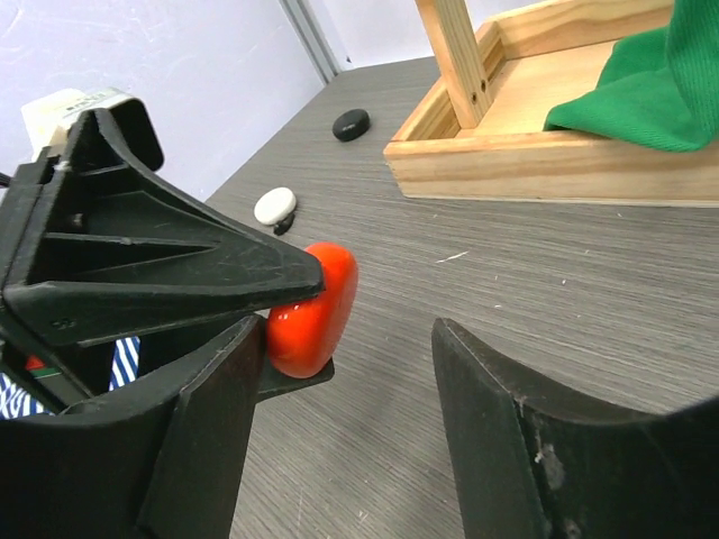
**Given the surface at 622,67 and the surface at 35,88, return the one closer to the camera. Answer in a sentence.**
Of the surface at 622,67 and the surface at 35,88, the one in front from the camera's view is the surface at 622,67.

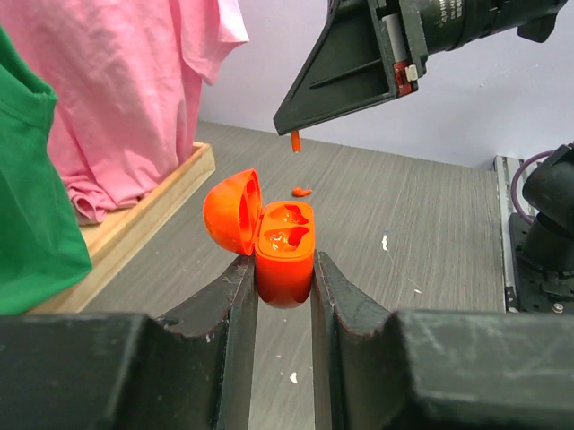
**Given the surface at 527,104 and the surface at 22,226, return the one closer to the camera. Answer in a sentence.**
Of the surface at 527,104 and the surface at 22,226, the one in front from the camera's view is the surface at 22,226.

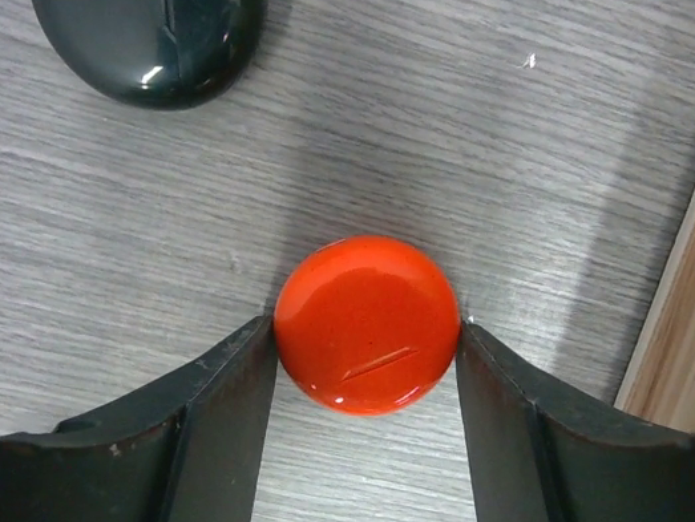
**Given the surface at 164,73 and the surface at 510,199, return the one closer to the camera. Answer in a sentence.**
Of the surface at 164,73 and the surface at 510,199, the one in front from the camera's view is the surface at 164,73.

